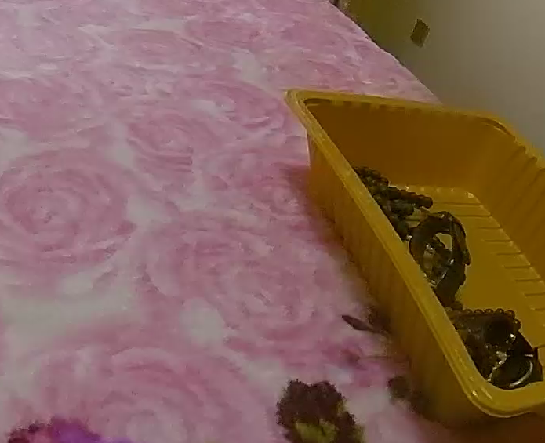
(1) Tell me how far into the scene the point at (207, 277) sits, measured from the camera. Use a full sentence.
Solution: Seen from the camera, the point at (207, 277) lies at a depth of 31.8 cm.
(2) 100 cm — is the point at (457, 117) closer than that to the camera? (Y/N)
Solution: Y
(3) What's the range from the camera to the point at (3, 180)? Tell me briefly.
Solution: The point at (3, 180) is at a depth of 33.9 cm.
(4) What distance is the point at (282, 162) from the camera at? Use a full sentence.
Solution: Looking through the camera, the point at (282, 162) is about 44.6 cm away.
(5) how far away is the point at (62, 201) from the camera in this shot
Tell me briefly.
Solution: The point at (62, 201) is at a depth of 33.7 cm.
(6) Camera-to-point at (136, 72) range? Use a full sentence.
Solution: The photo places the point at (136, 72) at a depth of 53.4 cm.
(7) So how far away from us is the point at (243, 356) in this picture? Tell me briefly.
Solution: The point at (243, 356) sits 27.7 cm from the camera.
